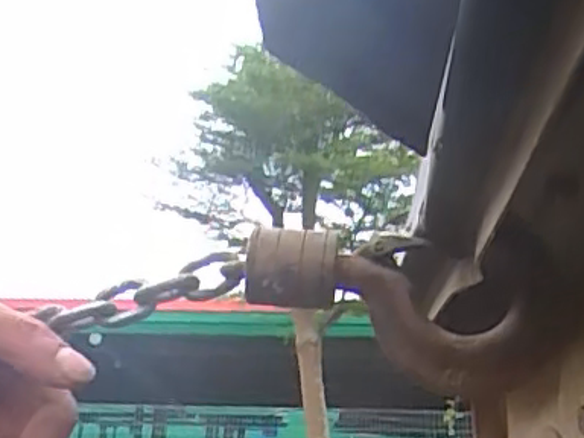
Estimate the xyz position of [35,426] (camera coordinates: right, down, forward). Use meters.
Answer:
(-0.104, 0.084, 0.340)

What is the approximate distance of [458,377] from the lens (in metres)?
0.317

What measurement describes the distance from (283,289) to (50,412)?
109 millimetres

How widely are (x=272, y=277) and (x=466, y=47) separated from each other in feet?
0.465

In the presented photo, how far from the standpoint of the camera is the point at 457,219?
303mm

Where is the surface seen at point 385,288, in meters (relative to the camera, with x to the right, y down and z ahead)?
(0.036, 0.026, 0.325)

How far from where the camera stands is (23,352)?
31.9cm

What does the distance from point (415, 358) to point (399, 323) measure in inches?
0.60

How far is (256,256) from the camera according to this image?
0.333 metres

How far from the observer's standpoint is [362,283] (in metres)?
0.328

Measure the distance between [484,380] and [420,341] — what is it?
0.028 meters

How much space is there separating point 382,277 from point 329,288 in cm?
2.1

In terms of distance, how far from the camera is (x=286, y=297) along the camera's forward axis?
0.330 m

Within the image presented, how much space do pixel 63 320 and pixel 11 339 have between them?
2.3 cm

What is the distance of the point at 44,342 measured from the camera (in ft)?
1.052

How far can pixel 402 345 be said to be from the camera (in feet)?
1.058

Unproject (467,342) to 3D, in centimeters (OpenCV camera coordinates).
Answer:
(6.6, 4.7, 32.0)

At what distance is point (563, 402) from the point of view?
442 mm
